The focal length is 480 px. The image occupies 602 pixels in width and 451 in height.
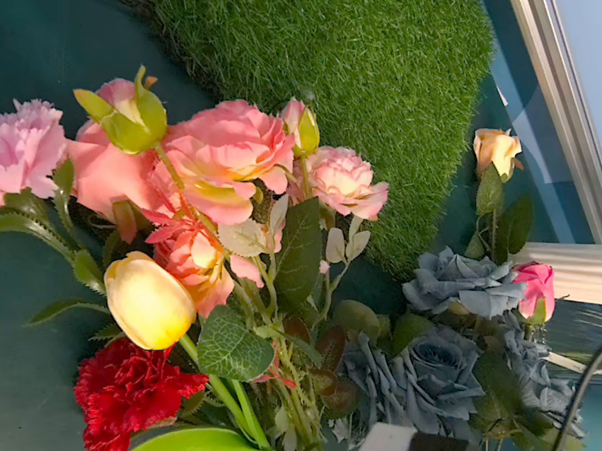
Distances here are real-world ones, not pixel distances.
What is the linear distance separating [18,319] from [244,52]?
18.7cm

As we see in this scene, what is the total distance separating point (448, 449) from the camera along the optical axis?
0.182m

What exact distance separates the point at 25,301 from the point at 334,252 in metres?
0.173

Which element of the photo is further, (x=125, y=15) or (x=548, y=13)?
(x=548, y=13)

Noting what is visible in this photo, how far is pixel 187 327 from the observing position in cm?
21.6

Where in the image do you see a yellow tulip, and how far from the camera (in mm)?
[146, 300], 202 mm

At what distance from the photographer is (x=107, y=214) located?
8.50 inches

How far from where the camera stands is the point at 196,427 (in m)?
0.251

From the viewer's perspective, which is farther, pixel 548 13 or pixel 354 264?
pixel 548 13

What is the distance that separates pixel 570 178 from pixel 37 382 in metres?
0.605

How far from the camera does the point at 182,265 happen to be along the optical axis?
21.7 centimetres

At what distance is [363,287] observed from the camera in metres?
0.398

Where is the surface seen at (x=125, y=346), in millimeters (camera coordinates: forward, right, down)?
(237, -88, 57)

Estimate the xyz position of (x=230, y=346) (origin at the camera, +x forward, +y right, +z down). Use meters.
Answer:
(0.209, -0.031, 0.049)

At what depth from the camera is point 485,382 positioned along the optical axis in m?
0.367

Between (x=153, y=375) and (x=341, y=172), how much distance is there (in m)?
0.148

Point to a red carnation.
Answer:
(126, 391)

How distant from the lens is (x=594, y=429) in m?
0.674

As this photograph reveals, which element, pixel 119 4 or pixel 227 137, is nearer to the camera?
pixel 227 137
